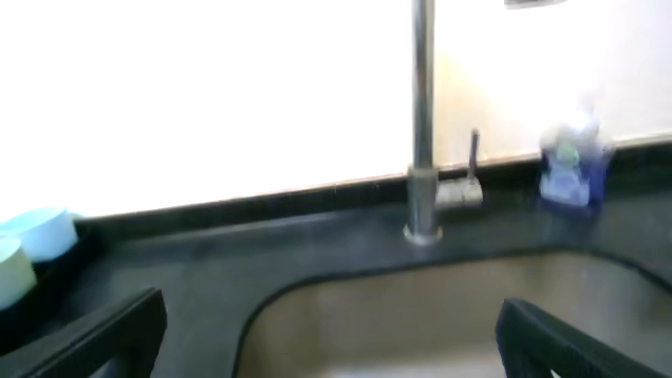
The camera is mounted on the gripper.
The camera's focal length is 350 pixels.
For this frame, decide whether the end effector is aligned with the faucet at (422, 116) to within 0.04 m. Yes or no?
No.
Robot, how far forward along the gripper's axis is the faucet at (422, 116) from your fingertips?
0.306 m.
